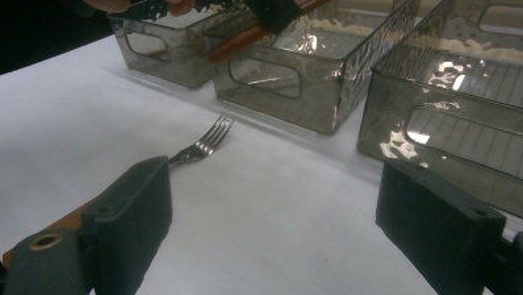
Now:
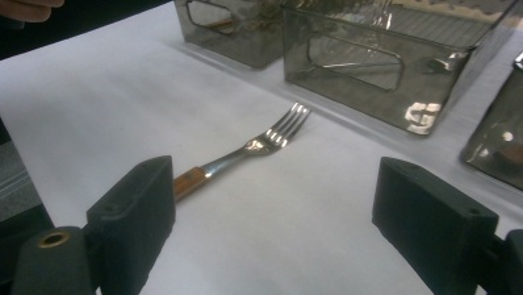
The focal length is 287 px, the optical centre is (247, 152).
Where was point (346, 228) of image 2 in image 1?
[260, 215]
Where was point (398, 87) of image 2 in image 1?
[301, 95]
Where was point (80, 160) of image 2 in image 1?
[21, 182]
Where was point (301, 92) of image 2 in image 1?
[230, 106]
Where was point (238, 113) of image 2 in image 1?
[173, 129]
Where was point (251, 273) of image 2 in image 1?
[176, 261]
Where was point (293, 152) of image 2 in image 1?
[219, 156]
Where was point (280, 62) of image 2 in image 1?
[211, 82]
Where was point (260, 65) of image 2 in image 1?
[195, 85]
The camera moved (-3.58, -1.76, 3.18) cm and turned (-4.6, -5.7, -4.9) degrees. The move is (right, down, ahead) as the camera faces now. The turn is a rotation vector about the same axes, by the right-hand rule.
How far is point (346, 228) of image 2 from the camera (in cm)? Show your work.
Same point in image 1: (260, 215)
Lens distortion: small
Corrected for the turn = (260, 215) rotated by (4.6, 5.7, 4.9) degrees = (284, 194)
Disparity in x = 284 - 346 = -62 px
Pixels from centre = 284 - 247 = 37 px
Depth = (focal length * move right - pixels from centre * move ahead) / disparity = (287 * (-3.58) - 37 * 3.18) / (-62) = (-1027.46 - 117.66) / (-62) = -1145.12 / (-62) = 18.5 cm
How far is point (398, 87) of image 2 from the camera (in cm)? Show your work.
Same point in image 1: (301, 95)
Lens distortion: small
Corrected for the turn = (301, 95) rotated by (4.6, 5.7, 4.9) degrees = (339, 75)
Disparity in x = 339 - 398 = -59 px
Pixels from centre = 339 - 247 = 92 px
Depth = (focal length * move right - pixels from centre * move ahead) / disparity = (287 * (-3.58) - 92 * 3.18) / (-59) = (-1027.46 - 292.56) / (-59) = -1320.02 / (-59) = 22.4 cm
